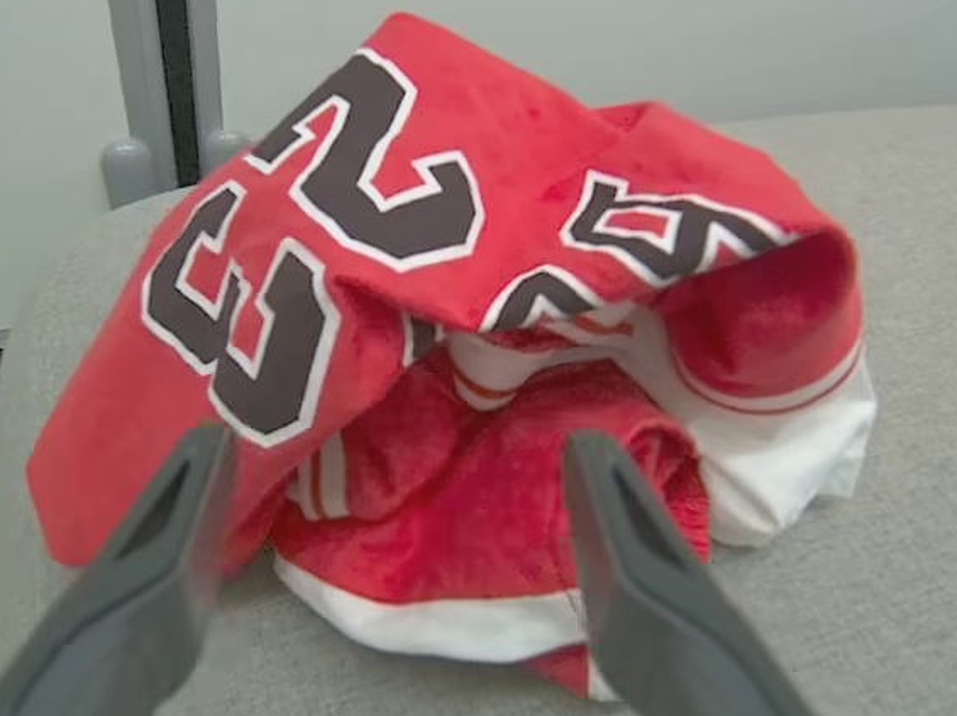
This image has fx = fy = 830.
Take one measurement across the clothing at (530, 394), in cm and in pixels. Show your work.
Physical size: about 18.0 cm
Edges: (144, 255), (814, 496)
Size in pixels = sqrt((814 - 144)^2 + (496 - 255)^2) = 712 px
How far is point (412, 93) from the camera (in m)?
0.188
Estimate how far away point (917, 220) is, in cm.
38.3
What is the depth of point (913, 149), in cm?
44.5
